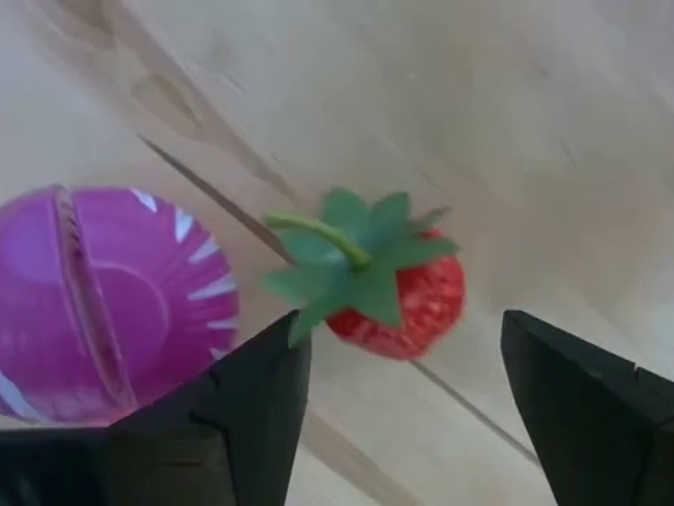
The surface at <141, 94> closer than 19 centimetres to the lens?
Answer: yes
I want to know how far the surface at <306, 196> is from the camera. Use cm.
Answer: 11.6 centimetres
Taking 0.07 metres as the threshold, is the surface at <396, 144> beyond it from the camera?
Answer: yes
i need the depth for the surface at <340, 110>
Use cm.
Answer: 10.9 centimetres
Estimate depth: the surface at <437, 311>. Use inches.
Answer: 4.2 inches
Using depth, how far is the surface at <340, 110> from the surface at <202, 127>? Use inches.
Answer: 1.4 inches
